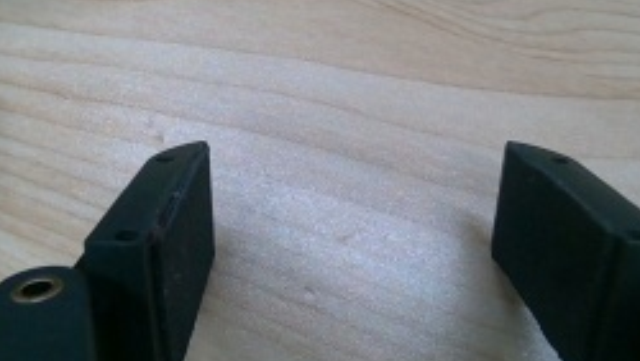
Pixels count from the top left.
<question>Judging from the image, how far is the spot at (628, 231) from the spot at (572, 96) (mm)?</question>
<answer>68 millimeters</answer>
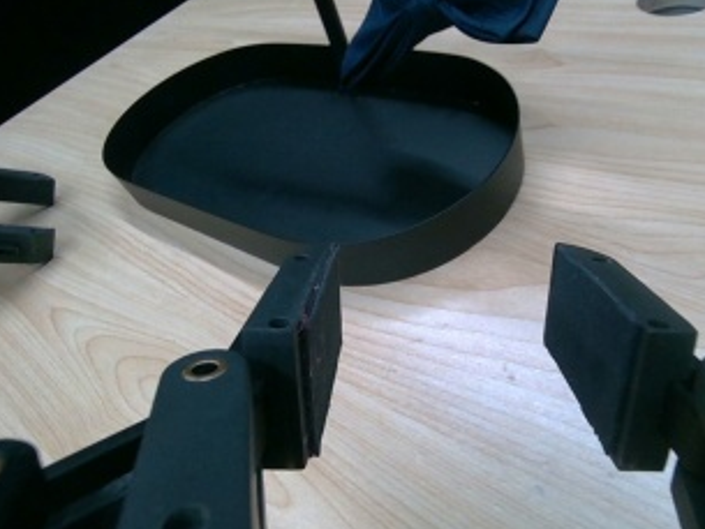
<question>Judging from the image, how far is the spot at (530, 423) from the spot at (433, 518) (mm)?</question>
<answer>46 millimeters</answer>
